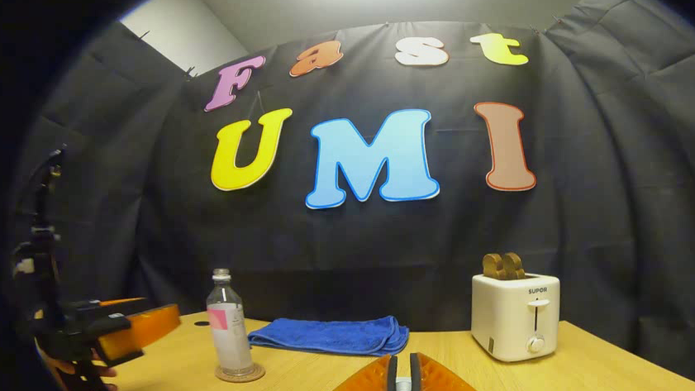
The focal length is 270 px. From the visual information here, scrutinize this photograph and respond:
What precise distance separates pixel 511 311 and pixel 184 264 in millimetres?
898

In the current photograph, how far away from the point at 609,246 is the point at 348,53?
113.8 cm

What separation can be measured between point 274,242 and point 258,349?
1.087 feet

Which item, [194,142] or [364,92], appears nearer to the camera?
[364,92]

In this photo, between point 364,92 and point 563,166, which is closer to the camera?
point 563,166

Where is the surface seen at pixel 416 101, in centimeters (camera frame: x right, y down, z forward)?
(19.1, -33.0, 73.4)

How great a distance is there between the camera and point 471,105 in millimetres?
682

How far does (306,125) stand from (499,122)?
57.4cm

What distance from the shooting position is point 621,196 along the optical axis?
0.411 meters

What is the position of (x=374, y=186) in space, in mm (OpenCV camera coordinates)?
(68, -27, 671)

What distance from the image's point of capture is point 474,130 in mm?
651

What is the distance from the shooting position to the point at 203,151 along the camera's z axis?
2.868 ft

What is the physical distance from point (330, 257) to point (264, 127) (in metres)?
0.536

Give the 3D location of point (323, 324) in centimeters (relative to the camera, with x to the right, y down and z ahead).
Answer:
(-7.0, 34.4, 56.4)

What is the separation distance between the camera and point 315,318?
0.628 meters

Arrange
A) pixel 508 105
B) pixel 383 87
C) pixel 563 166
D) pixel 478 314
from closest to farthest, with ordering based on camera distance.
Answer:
pixel 478 314
pixel 563 166
pixel 508 105
pixel 383 87

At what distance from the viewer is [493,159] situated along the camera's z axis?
0.611 m

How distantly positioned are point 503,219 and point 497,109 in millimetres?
381

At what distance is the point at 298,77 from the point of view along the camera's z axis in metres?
0.928

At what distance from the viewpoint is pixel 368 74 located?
2.724 feet

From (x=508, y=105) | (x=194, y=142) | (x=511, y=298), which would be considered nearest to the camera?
(x=511, y=298)

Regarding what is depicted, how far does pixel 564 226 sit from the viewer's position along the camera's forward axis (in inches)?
19.94

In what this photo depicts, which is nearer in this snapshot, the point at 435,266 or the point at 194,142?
the point at 435,266
